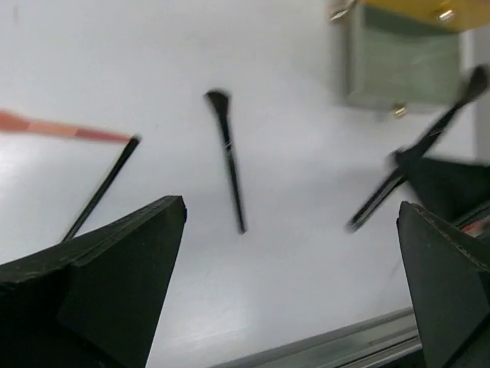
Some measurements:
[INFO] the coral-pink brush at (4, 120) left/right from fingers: 27 centimetres to the left
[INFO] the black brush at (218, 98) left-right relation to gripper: left
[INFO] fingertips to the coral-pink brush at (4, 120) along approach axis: 17 centimetres
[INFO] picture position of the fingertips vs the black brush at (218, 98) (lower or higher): lower
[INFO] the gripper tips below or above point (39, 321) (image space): above
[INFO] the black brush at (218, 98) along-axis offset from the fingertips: 27 centimetres
